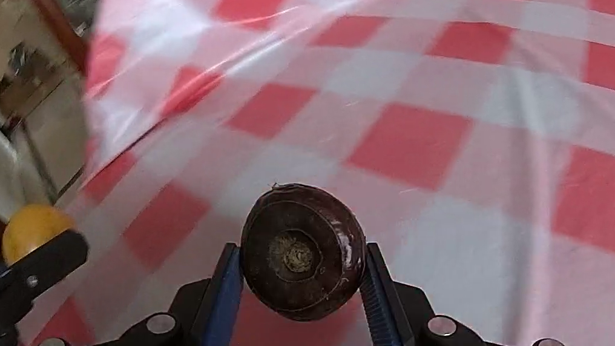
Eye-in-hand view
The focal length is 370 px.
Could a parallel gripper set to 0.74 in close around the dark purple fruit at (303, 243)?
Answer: No
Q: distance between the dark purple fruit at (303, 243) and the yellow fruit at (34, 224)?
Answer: Approximately 5.6 in
